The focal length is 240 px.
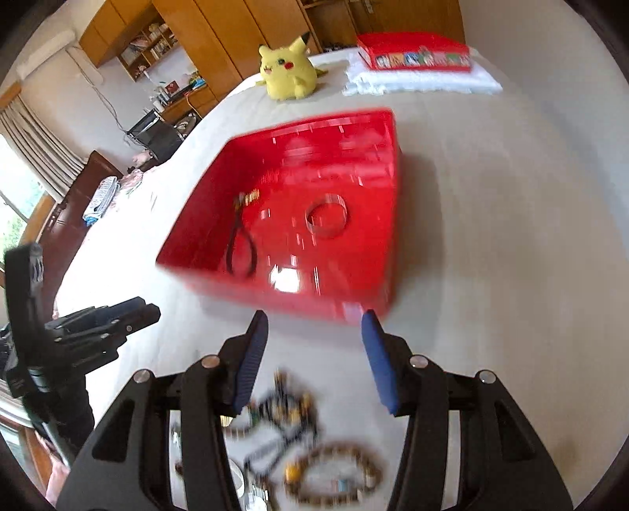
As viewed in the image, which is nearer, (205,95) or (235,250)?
(235,250)

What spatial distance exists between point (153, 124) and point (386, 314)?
2423mm

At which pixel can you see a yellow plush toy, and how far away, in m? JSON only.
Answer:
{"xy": [286, 72], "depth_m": 0.408}

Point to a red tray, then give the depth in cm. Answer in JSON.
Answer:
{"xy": [274, 293], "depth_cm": 17.7}

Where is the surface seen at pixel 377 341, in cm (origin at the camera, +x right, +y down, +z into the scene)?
(2.5, 3.4, 9.2)

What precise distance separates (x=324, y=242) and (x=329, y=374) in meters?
0.133

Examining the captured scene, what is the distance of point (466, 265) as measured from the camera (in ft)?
0.623

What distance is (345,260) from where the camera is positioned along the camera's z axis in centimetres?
23.6

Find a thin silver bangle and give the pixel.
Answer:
[326,214]

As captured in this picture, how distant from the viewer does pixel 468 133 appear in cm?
27.0

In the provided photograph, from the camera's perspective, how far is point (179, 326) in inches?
10.47

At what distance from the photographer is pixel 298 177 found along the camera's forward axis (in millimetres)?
324

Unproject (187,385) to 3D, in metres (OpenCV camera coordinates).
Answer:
(-0.043, 0.043, 0.064)

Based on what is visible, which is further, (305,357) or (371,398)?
(305,357)

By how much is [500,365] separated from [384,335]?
141mm

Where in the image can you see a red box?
[416, 51]

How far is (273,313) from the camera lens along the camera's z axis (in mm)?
232

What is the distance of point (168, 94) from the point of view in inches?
84.94

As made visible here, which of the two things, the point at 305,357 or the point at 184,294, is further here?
the point at 184,294

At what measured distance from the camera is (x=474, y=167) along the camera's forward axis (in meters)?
0.237

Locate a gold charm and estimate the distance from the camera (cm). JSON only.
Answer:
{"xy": [251, 196], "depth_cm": 33.1}

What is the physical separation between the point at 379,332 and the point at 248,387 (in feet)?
0.193
